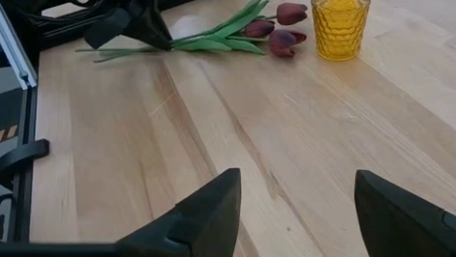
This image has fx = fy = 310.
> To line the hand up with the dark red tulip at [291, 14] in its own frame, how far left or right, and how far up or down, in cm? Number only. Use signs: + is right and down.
(1.9, -4.8)
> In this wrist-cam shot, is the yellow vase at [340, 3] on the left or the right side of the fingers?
right
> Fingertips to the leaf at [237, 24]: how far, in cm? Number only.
40.8
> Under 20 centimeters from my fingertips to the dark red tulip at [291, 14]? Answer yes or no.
No.
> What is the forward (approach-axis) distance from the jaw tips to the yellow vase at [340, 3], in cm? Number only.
30.6
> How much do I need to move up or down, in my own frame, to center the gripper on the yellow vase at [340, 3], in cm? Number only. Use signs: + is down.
-6.3
